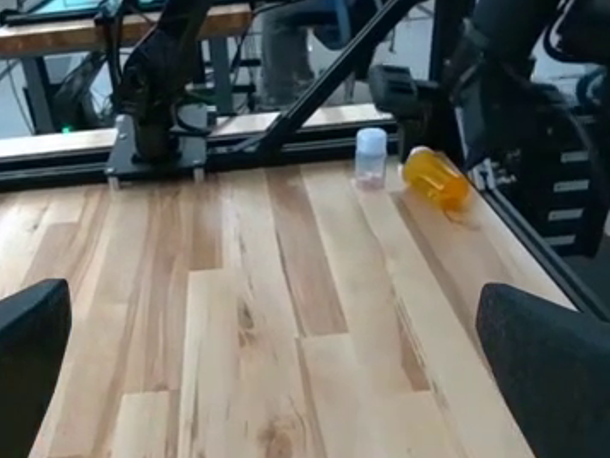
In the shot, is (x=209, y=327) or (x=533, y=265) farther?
(x=533, y=265)

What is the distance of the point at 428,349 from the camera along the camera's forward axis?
44.6 centimetres

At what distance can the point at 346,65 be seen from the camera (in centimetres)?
65.7

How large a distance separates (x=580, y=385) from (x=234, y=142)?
667 mm

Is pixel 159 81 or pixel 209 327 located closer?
pixel 209 327

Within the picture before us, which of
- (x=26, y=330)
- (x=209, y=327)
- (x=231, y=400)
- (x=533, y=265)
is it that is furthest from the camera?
(x=533, y=265)

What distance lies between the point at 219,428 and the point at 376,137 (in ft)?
1.260

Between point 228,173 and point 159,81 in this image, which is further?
point 228,173

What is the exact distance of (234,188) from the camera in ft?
2.198

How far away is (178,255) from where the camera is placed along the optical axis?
21.76 inches

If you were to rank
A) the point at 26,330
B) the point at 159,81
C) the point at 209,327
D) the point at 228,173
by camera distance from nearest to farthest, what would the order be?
the point at 26,330 < the point at 209,327 < the point at 159,81 < the point at 228,173

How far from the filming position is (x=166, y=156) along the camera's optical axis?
687 millimetres

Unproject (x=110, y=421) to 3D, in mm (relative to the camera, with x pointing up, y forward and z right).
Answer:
(-137, 383, -139)

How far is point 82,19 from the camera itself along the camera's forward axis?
5.134 feet

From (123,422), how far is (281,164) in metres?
0.409

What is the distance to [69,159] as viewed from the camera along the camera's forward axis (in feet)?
2.329

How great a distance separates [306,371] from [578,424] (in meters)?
0.350

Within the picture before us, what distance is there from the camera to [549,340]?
0.092 metres

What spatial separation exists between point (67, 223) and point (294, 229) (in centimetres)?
26.1

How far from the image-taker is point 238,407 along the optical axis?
396 millimetres

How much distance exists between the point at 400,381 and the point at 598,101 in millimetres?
546

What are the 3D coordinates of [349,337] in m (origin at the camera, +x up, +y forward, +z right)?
(-0.087, 0.456, 0.034)

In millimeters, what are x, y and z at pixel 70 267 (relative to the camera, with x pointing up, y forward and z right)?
(-39, 537, -237)
